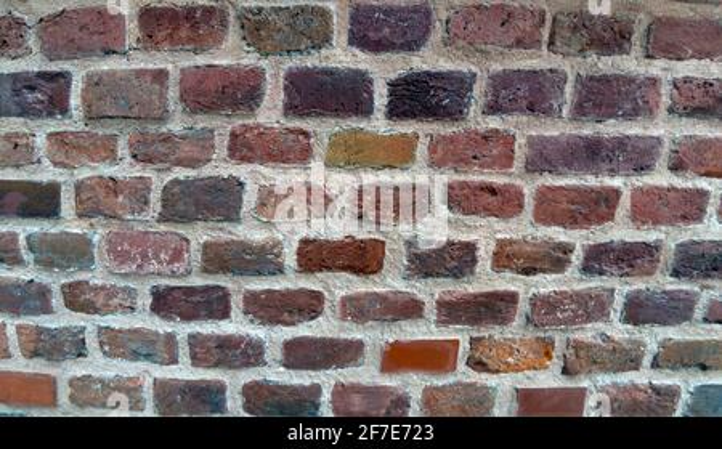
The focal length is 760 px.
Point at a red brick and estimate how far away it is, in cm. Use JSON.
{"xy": [616, 98], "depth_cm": 97.7}
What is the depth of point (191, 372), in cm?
105.9
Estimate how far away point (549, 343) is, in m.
1.059
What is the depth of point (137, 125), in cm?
98.0
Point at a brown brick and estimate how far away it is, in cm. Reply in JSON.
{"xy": [477, 308], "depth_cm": 104.1}
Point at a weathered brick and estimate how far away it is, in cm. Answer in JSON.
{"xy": [592, 154], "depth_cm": 99.2}
